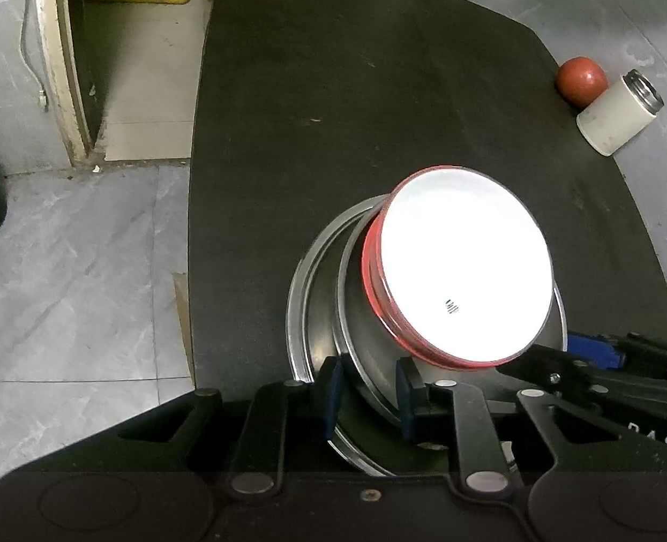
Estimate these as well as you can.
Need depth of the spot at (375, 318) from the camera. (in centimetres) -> 14.4 cm.
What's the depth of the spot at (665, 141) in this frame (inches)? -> 13.3 in.
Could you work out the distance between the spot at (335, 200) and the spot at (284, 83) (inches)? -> 4.3 in.
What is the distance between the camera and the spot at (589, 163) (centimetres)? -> 38.2 cm.
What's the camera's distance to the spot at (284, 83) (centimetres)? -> 27.9 cm.
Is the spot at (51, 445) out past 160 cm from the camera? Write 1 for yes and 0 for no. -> 0
